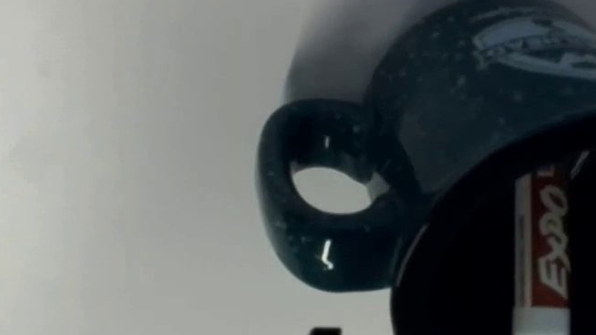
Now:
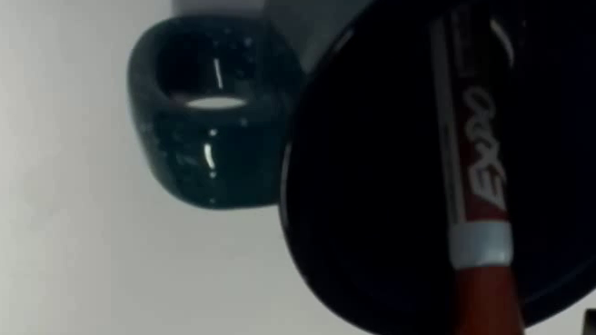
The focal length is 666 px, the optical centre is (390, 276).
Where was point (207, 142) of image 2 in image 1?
[328, 236]
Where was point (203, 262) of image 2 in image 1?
[283, 291]
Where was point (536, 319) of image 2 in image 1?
out of view
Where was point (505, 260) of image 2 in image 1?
out of view
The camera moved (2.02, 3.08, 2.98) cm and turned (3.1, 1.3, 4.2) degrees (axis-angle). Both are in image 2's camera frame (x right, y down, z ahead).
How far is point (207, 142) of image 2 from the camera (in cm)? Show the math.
In image 1: (328, 236)
Lens distortion: small
Without the rotation = (328, 236) rotated by (-3.1, -1.3, -4.2) degrees = (311, 277)
Parallax in y = 277 - 142 = 135 px
Pixels from centre = 277 - 276 = 1 px
Depth = (focal length · move down - pixels from centre · move ahead) / parallax = (666 · 3.08 - 1 · 2.98) / 135 = (2051.28 - 2.98) / 135 = 2048.3 / 135 = 15.2 cm
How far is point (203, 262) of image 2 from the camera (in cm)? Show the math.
In image 1: (283, 291)
Lens distortion: small
Without the rotation = (283, 291) rotated by (-3.1, -1.3, -4.2) degrees = (270, 336)
Parallax in y = 336 - 262 = 74 px
Pixels from centre = 336 - 276 = 60 px
Depth = (focal length · move down - pixels from centre · move ahead) / parallax = (666 · 3.08 - 60 · 2.98) / 74 = (2051.28 - 178.8) / 74 = 1872.48 / 74 = 25.3 cm
